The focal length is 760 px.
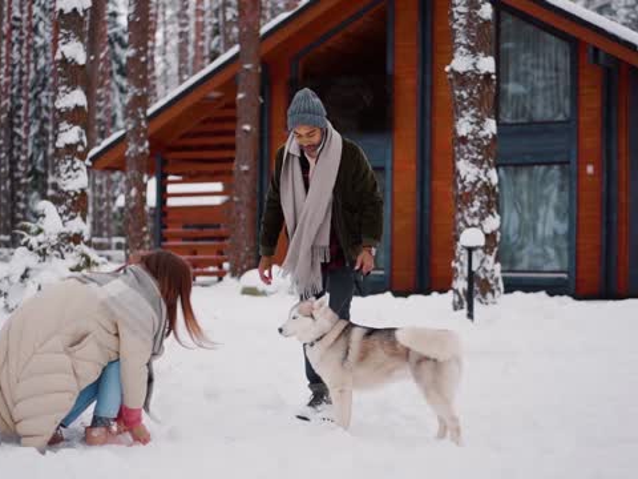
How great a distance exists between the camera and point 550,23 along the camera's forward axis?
45.9ft

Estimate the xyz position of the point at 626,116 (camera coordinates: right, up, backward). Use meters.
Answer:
(5.56, 2.22, -13.99)

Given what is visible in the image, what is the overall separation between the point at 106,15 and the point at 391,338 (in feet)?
96.9

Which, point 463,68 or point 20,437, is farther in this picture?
point 463,68

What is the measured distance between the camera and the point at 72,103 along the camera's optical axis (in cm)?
1028

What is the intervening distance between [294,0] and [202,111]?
17060 millimetres

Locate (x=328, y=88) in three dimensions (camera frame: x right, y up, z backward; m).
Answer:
(0.20, 3.03, -15.37)

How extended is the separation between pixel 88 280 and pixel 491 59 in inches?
302

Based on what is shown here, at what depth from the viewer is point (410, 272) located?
1497cm

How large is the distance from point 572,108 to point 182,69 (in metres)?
22.8

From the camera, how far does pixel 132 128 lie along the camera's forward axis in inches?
589

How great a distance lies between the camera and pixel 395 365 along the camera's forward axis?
4466 millimetres

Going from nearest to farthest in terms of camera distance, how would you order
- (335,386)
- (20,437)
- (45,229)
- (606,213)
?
(20,437)
(335,386)
(45,229)
(606,213)

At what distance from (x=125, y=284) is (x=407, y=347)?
1.64 meters

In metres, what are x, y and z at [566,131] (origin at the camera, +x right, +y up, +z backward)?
(4.64, 2.03, -14.45)

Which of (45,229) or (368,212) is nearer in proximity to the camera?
(368,212)

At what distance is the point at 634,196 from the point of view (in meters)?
14.0

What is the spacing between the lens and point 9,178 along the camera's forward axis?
31472 millimetres

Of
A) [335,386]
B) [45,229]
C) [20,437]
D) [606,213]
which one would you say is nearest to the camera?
[20,437]

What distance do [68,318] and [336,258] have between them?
1.88 m

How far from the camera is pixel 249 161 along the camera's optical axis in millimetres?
15250

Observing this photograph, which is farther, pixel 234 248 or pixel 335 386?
pixel 234 248

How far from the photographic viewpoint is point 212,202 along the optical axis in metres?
17.5
